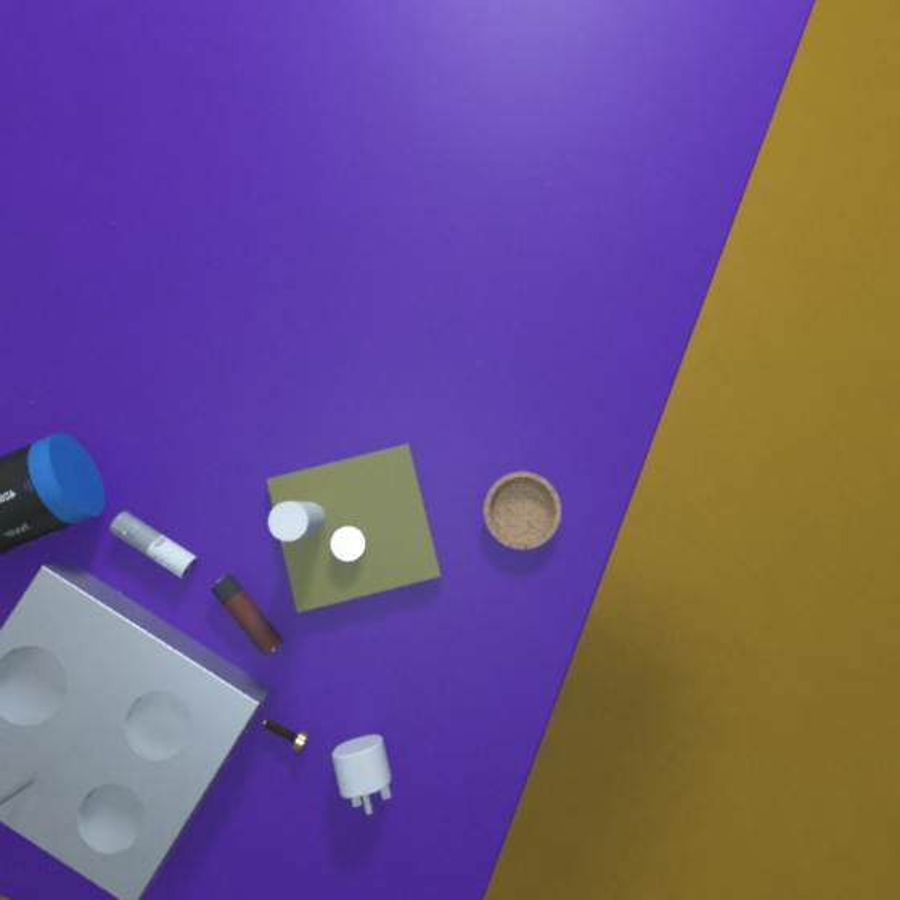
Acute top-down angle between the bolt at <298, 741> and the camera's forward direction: 65 degrees
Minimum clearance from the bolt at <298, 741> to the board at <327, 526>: 3 inches
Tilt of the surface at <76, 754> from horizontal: 0 degrees
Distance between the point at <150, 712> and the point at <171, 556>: 4 inches
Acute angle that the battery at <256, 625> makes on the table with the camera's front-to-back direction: 42 degrees
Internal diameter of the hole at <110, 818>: 2 inches
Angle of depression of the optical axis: 85 degrees
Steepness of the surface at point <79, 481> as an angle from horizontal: 90 degrees
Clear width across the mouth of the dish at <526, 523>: 2 inches
